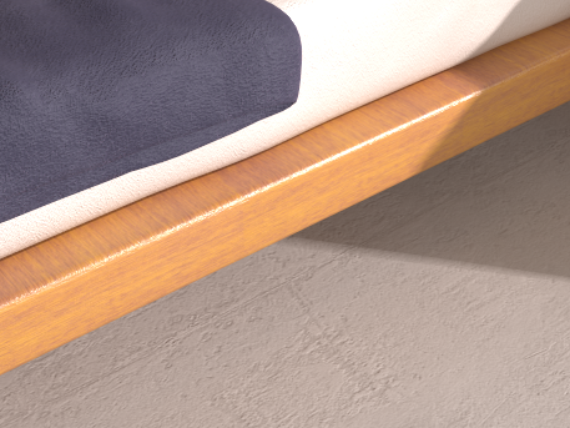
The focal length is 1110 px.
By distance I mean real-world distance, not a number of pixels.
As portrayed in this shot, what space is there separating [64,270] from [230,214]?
0.94 ft

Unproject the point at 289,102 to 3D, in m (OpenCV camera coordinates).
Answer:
(0.01, -0.18, 1.75)

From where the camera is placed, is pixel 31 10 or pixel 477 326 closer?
pixel 31 10

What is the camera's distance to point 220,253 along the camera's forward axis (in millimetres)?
1775

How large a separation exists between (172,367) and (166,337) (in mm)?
76

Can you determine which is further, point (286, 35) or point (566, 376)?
point (566, 376)

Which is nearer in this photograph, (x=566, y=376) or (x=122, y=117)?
(x=122, y=117)

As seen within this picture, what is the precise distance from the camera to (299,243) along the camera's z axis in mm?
2151

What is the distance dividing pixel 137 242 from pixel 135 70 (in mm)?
268

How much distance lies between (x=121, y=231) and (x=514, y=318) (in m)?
0.73

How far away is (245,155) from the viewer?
1802mm

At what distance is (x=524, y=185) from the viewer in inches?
90.9

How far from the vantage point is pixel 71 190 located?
1.57m

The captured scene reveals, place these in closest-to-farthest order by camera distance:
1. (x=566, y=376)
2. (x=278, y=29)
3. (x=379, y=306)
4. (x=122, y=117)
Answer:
(x=122, y=117) → (x=278, y=29) → (x=566, y=376) → (x=379, y=306)

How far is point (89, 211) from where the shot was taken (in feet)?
5.41

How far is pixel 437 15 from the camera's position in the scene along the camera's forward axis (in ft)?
6.35

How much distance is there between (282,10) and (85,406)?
2.34ft

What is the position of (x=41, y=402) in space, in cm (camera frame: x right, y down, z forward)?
(-40, 31, 181)

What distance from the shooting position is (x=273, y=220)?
182 centimetres

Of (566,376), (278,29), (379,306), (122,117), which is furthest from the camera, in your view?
(379,306)

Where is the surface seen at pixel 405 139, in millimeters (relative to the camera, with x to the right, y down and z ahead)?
(211, -132, 1942)

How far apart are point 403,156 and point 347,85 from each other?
0.18 meters

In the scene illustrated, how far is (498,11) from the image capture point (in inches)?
80.4
